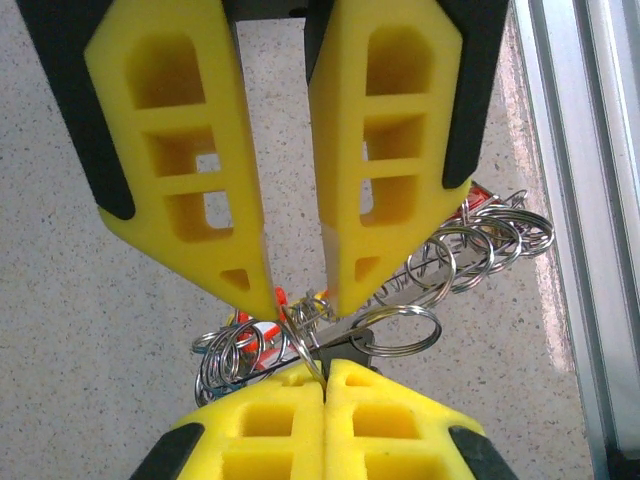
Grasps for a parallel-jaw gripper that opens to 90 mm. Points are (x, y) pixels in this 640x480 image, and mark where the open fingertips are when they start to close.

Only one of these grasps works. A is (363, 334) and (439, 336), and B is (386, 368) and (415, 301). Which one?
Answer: B

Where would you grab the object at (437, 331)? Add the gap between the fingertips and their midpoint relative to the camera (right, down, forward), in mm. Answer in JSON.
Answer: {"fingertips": [[380, 354], [441, 302]], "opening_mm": 36, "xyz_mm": [40, 39, 172]}

